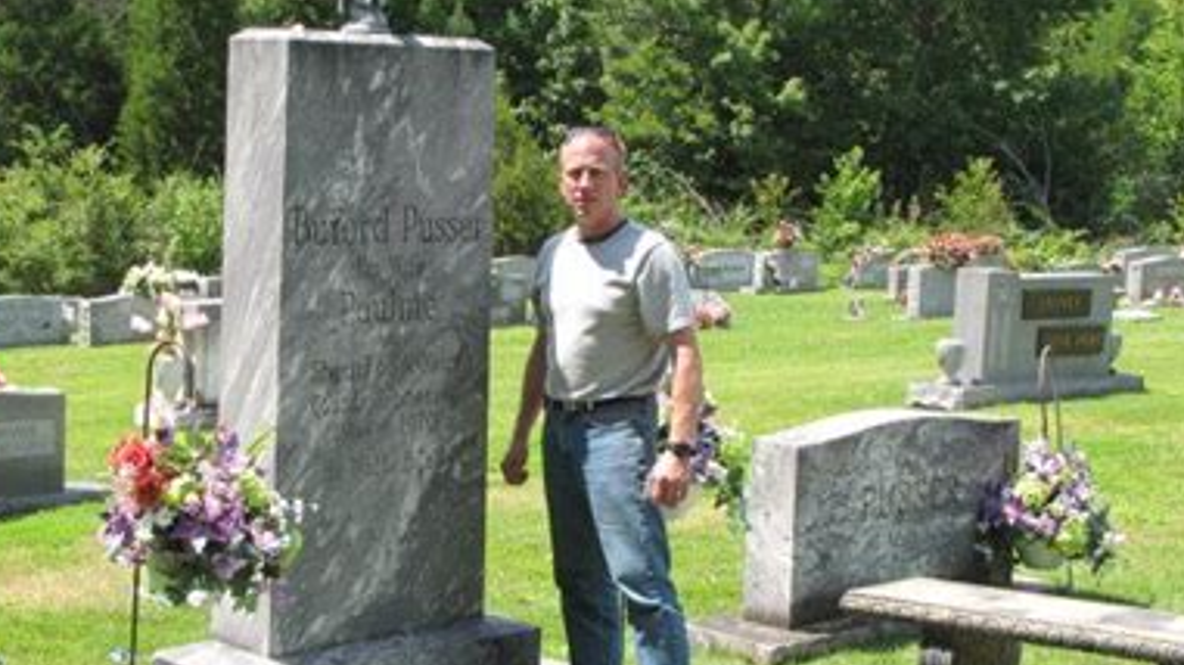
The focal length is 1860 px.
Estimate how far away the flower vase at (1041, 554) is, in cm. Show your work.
Opposite edges: (1015, 550), (1066, 561)
Actual size ≈ 24.1 cm
Apparent size = √((1066 - 1015)² + (561 - 550)²) = 52 px
Distance from the camera = focal length × actual size / apparent size = 1860 × 24.1 / 52 = 862.0 cm
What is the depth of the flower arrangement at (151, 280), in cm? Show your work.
Opposite edges: (122, 278), (176, 278)
Actual size ≈ 28.5 cm
Apparent size = 176 - 122 = 54 px
Distance from the camera = focal length × actual size / apparent size = 1860 × 28.5 / 54 = 981.7 cm
